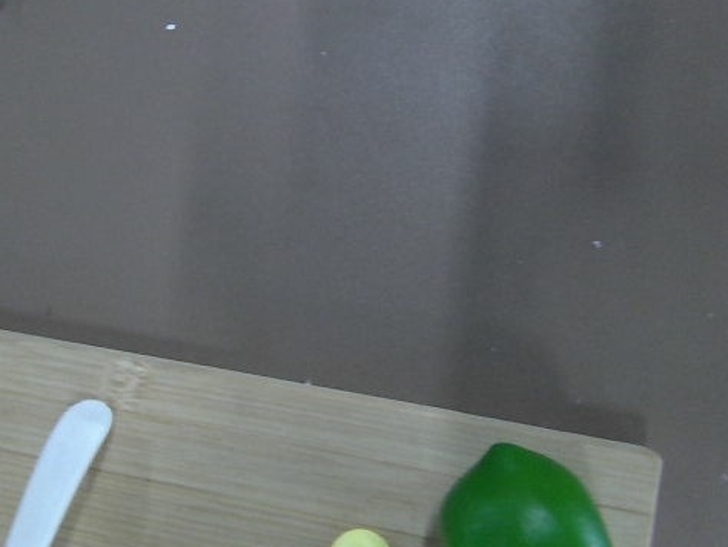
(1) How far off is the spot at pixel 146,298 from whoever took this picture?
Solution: About 27.1 centimeters
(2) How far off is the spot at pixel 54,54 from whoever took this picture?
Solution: About 28.1 centimeters
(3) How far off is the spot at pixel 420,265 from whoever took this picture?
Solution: About 26.6 centimeters
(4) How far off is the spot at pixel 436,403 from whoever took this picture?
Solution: About 26.1 centimeters
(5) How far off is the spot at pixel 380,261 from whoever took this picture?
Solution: About 26.7 centimeters
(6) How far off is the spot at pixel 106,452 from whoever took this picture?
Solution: About 25.0 centimeters
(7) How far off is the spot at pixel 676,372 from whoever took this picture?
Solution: About 25.8 centimeters
